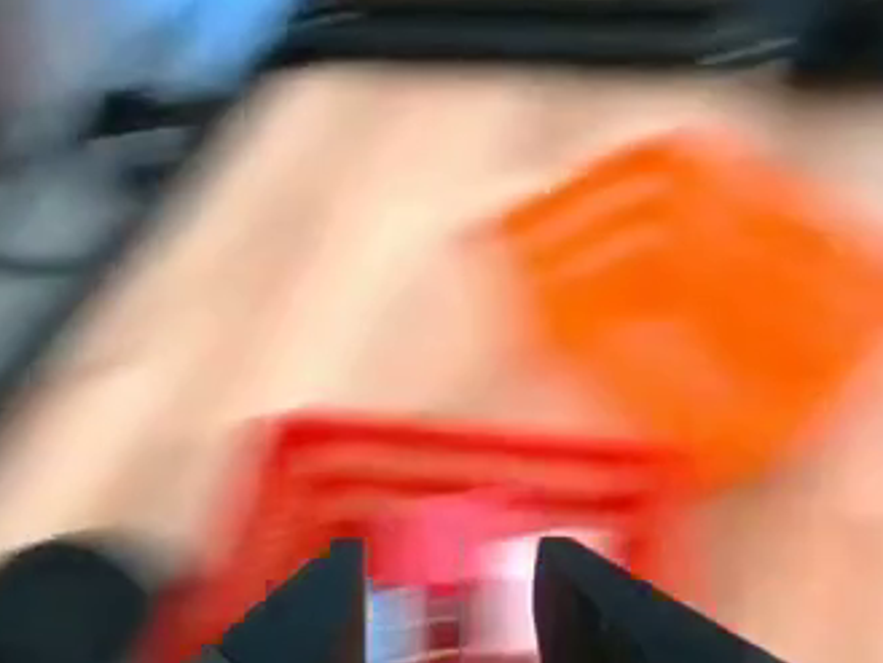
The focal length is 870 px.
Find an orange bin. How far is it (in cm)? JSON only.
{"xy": [715, 288], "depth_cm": 40.6}
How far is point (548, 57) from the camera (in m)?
0.561
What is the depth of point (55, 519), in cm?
39.3
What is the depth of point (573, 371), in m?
0.392
